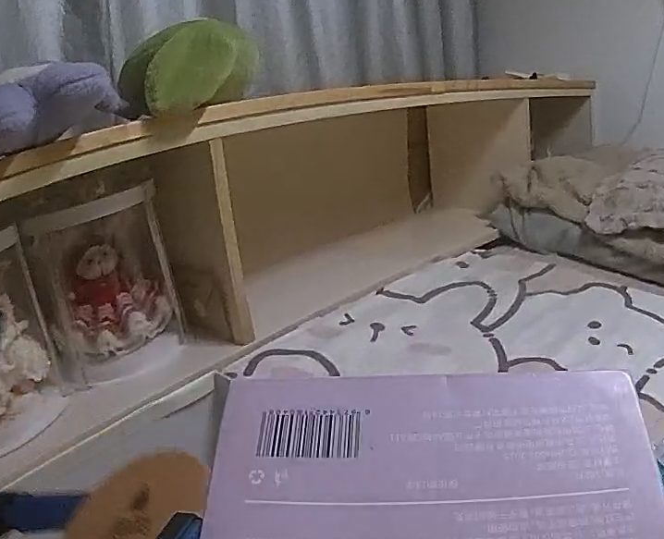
The scene depth at the purple carton located at (437,510) is 99 mm.
The Euclidean distance from the purple carton located at (437,510) to pixel (298,147) measures 962 mm.
Pixel (42,140) is at a depth of 478 mm.
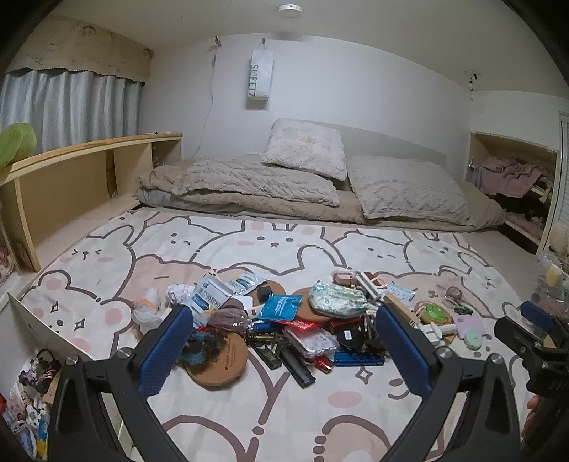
The scene depth at the bunny-print rug located at (270,249) is 607 mm.
The Euclidean distance from pixel (402,238) to the bunny-print rug located at (270,249) measures 488 mm.
Pixel (218,337) is at a depth of 274 mm.
